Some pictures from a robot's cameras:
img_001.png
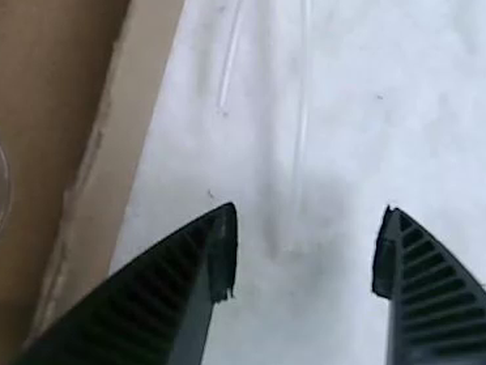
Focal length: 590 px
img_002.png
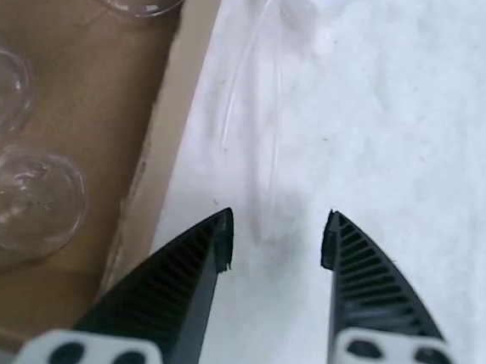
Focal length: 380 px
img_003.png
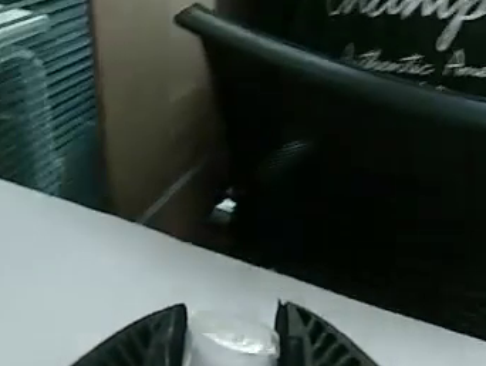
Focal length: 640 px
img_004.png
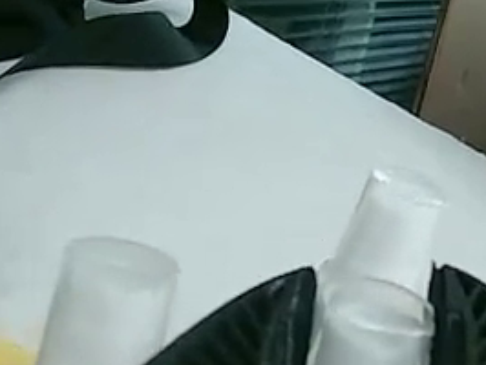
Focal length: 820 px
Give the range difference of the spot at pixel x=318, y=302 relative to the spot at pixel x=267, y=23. -98.8 centimetres.
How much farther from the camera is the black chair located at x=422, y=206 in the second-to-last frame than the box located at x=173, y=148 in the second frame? 44.3 centimetres.
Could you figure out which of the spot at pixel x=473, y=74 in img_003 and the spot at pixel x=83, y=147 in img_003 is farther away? The spot at pixel x=83, y=147 in img_003.
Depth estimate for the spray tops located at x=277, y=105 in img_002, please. 14.5 centimetres.
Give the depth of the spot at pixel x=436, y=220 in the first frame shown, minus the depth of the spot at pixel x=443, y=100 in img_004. -107.4 centimetres.
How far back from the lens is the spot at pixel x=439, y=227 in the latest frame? 45.6 centimetres.
